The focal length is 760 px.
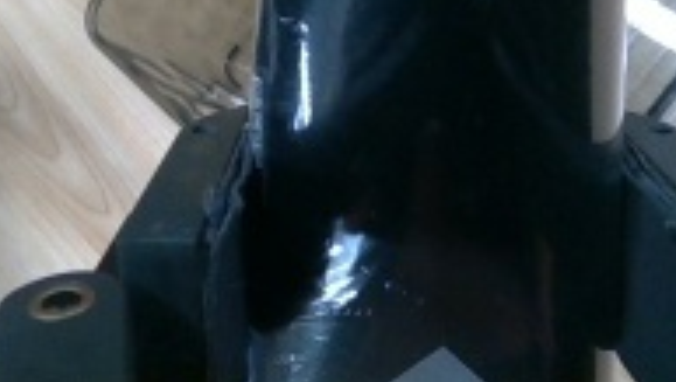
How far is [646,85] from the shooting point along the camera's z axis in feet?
0.77

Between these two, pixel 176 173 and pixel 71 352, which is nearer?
pixel 71 352

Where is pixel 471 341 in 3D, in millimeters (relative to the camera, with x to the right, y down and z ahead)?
(14, 15, 78)

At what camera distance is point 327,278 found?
0.264 feet

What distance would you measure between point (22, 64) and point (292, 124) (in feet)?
1.03

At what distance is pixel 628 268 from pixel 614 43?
0.082 feet

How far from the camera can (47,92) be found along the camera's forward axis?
34.8 cm

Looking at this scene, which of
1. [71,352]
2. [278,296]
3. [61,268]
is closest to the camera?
[71,352]

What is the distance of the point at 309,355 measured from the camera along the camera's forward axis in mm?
82

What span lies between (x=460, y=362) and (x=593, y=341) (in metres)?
0.02

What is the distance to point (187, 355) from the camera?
0.244 ft

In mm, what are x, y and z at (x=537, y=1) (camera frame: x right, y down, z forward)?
(20, -19, 73)

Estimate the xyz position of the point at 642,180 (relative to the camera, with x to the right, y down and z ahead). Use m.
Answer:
(0.033, -0.001, 0.082)

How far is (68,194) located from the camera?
33.7cm

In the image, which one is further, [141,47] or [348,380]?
[141,47]

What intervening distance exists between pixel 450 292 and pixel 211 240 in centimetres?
2.4

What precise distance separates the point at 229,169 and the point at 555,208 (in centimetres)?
3.5

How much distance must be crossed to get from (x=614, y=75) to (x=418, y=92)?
22 millimetres

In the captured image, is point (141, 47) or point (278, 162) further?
point (141, 47)

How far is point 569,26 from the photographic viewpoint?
0.07 meters

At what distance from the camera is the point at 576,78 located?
0.249ft

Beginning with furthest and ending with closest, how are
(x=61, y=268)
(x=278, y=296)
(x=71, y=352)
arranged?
(x=61, y=268), (x=278, y=296), (x=71, y=352)

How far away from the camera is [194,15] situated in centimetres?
27.0
